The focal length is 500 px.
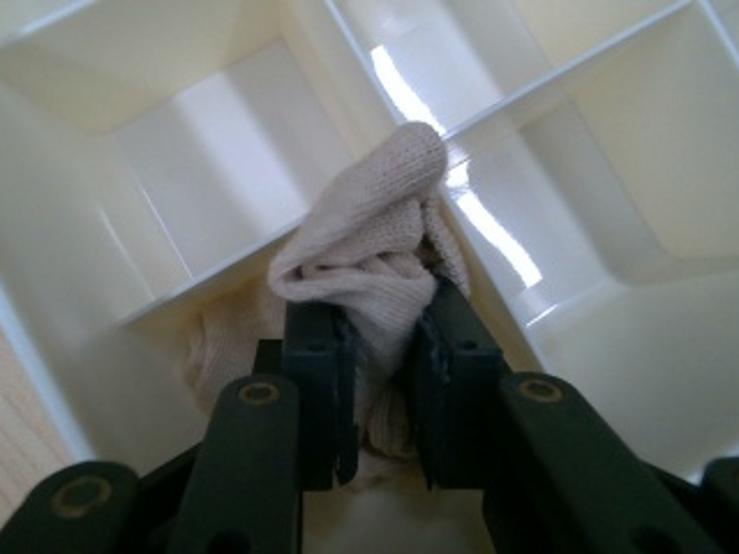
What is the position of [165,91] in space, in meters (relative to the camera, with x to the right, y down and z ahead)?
(-0.055, -0.050, 0.130)

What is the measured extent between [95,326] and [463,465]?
64 mm

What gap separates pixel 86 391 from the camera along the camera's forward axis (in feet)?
0.219

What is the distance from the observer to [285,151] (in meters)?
0.139

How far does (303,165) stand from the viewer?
0.457ft

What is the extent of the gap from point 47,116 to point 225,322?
6.5cm

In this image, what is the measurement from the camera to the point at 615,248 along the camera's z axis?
0.148 metres

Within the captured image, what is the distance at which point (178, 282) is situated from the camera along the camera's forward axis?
0.132 metres

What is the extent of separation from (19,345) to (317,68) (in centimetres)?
9.6

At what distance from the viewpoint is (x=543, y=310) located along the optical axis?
145 millimetres

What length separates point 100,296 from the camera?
3.54 inches

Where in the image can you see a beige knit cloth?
(368, 248)

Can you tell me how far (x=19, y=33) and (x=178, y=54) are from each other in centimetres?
3.8

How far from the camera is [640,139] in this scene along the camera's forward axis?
133 millimetres

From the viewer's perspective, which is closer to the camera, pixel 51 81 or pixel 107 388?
pixel 107 388

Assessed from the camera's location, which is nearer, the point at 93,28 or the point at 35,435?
the point at 93,28

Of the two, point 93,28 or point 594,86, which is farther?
point 594,86

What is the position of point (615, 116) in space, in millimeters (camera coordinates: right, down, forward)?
(64, -42, 137)
